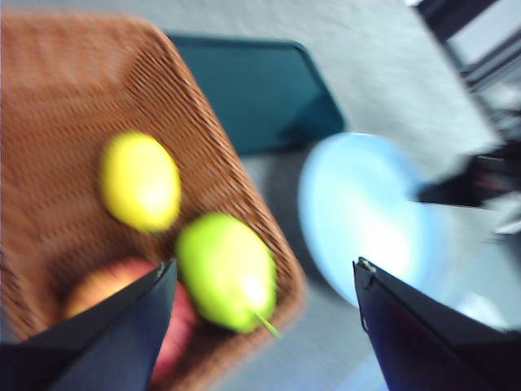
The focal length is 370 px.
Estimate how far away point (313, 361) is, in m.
0.065
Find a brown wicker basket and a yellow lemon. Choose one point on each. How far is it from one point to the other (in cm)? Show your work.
Brown wicker basket: at (49, 97), depth ≈ 31.9 cm
Yellow lemon: at (140, 180), depth ≈ 27.8 cm
Difference across the image ≈ 11.7 cm
Depth difference = 31.9 − 27.8 = 4.1 cm
Straight-line distance = √(difference across the image² + depth difference²) = √(11.7² + 4.1²) = 12.4 cm
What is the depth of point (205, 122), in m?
0.336
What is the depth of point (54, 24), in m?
0.292
